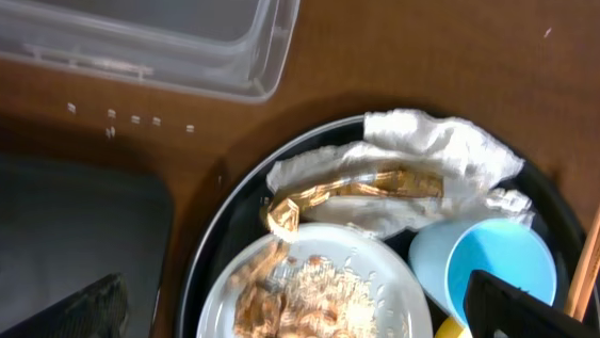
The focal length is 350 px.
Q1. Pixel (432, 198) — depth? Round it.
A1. ~29 centimetres

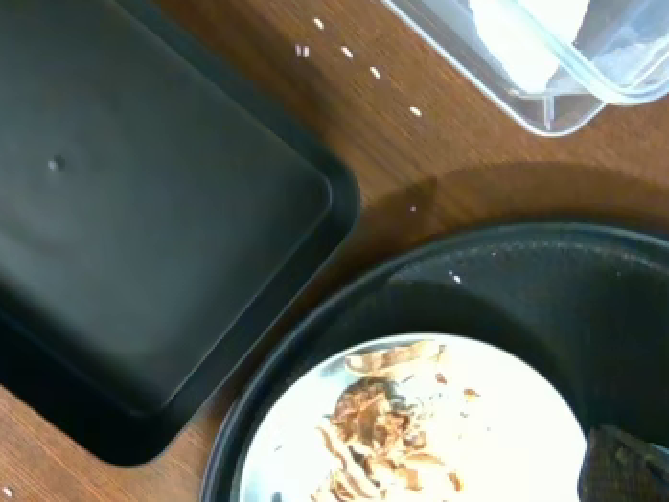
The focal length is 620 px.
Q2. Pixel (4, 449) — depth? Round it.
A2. ~34 centimetres

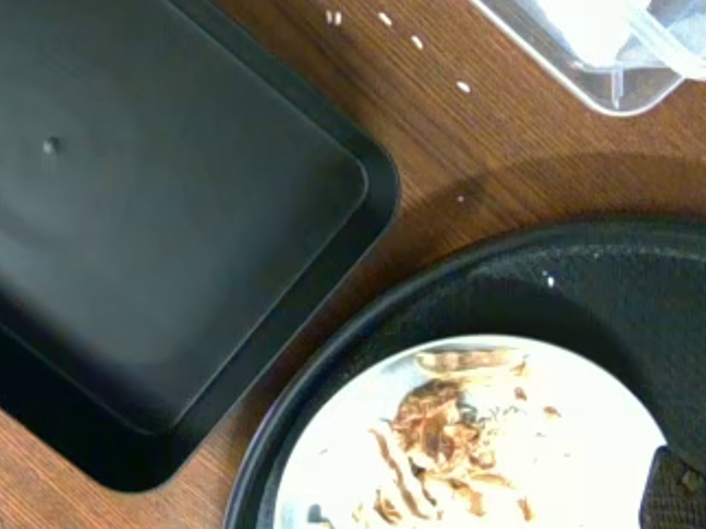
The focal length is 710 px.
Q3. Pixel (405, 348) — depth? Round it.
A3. ~33 centimetres

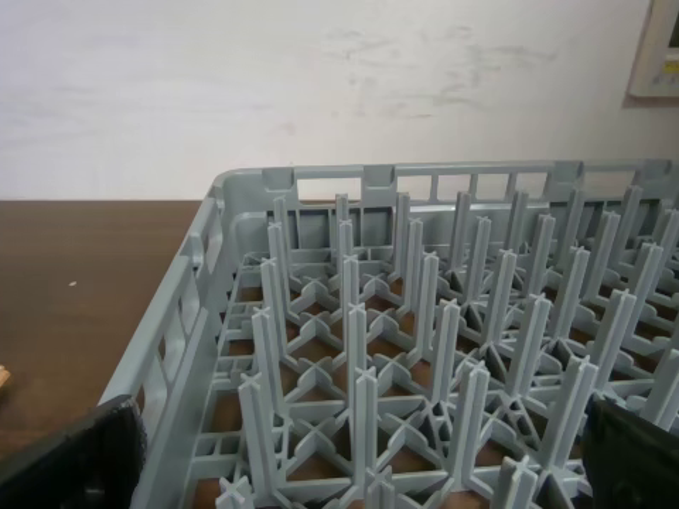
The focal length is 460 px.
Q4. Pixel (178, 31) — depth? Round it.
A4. ~53 centimetres

